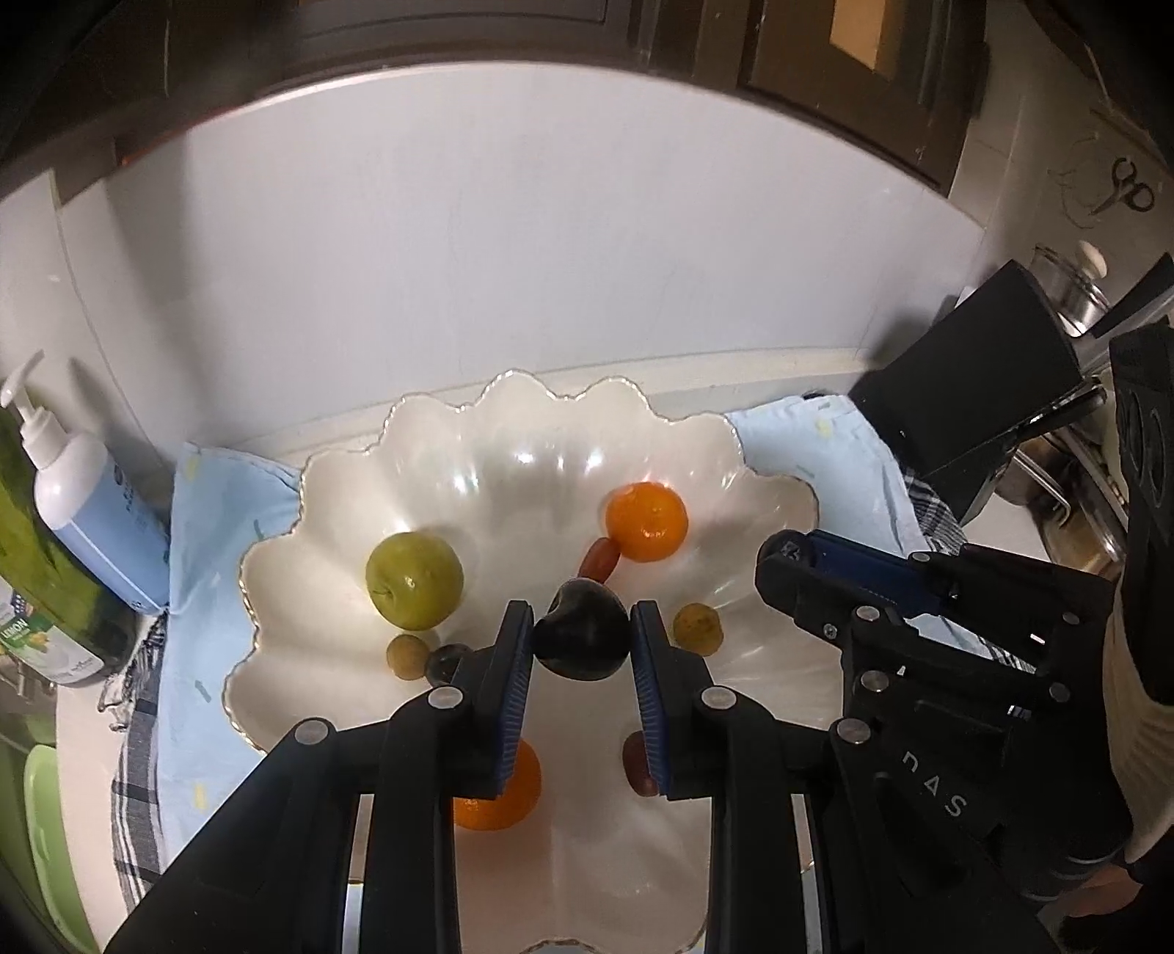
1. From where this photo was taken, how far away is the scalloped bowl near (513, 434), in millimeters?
Close to 257 millimeters.
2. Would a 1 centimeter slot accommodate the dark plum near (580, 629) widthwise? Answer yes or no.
No.
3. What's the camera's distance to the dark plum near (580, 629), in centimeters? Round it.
That's 11 centimeters.
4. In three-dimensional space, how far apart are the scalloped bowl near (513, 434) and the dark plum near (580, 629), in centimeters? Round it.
Roughly 16 centimeters in a straight line.
